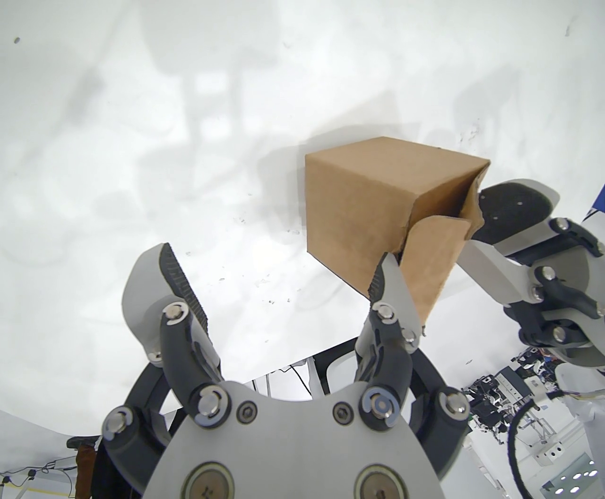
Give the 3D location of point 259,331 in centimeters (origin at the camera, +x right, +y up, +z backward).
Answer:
(-4.4, -9.4, -28.1)

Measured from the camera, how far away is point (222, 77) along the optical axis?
12.6 centimetres

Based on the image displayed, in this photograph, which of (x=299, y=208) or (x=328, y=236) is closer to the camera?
(x=328, y=236)

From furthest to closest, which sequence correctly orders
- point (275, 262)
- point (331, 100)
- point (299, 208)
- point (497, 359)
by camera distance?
point (497, 359)
point (275, 262)
point (299, 208)
point (331, 100)

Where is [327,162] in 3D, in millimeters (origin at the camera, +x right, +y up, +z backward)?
(20, 58, -140)

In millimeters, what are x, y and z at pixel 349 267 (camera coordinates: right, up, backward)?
(39, -9, -162)

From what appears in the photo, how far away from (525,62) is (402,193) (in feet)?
0.73

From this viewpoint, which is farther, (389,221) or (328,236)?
(328,236)

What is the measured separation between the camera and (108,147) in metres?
0.13

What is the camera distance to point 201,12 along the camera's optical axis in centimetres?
10.6

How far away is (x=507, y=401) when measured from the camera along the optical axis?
444.9cm

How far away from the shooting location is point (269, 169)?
16.7 cm

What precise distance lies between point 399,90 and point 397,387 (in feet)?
0.63

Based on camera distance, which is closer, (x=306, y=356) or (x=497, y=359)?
(x=306, y=356)

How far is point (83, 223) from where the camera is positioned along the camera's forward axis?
147 mm

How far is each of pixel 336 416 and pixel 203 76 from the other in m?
0.17

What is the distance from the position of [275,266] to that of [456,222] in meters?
0.16

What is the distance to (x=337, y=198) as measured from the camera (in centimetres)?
14.4

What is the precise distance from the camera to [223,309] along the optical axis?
239 mm

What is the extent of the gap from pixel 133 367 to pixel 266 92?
0.30 meters

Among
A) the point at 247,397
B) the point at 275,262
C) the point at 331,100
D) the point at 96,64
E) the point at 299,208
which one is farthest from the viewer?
the point at 275,262

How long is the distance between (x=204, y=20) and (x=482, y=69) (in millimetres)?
212

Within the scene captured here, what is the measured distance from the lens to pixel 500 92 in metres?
0.19
